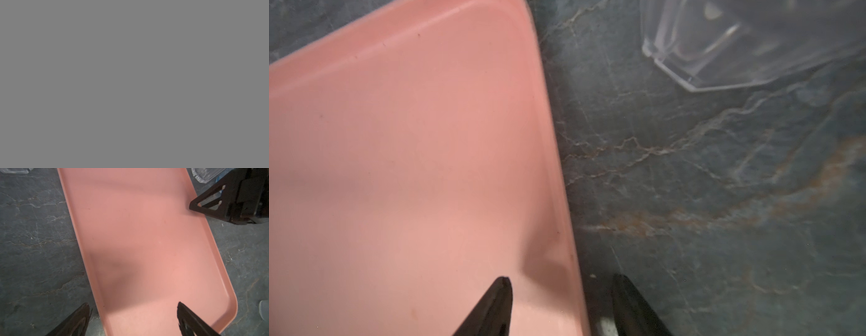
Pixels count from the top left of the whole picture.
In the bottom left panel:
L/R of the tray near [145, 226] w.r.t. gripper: right
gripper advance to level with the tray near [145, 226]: 11.9 cm
